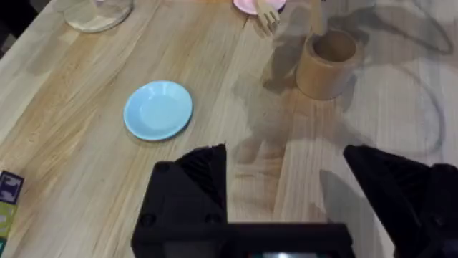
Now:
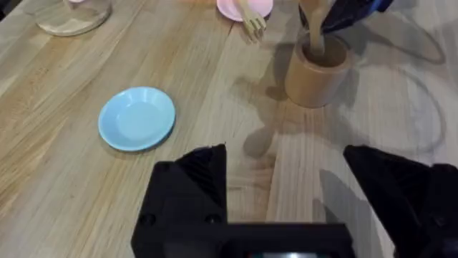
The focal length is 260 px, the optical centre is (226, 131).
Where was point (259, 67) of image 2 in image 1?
[272, 60]
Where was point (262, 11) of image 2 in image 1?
[275, 4]
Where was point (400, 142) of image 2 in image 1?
[408, 134]
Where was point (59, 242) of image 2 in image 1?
[94, 219]
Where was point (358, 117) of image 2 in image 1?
[368, 109]
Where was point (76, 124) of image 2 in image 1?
[104, 115]
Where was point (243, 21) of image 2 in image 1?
[257, 15]
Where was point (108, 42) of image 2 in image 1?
[130, 38]
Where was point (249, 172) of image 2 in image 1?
[260, 160]
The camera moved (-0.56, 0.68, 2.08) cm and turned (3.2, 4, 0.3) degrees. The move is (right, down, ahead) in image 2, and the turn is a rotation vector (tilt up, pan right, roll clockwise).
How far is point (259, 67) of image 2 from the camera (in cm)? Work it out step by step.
In image 1: (272, 60)
Lens distortion: small
Corrected for the turn = (272, 60) rotated by (-3.2, -4, -0.3) degrees = (253, 76)
Parallax in y = 76 − 67 = 9 px, too small to triangulate
Estimated depth ≈ 32.5 cm
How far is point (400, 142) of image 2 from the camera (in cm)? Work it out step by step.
In image 1: (408, 134)
Lens distortion: small
Corrected for the turn = (408, 134) rotated by (-3.2, -4, -0.3) degrees = (383, 147)
Parallax in x = 383 − 400 = -17 px
Pixels from centre = 383 − 226 = 157 px
Depth = (focal length × move right − pixels from centre × move ahead) / parallax = (260 × (-0.56) − 157 × 2.08) / (-17) = (-145.6 − 326.56) / (-17) = -472.16 / (-17) = 27.8 cm
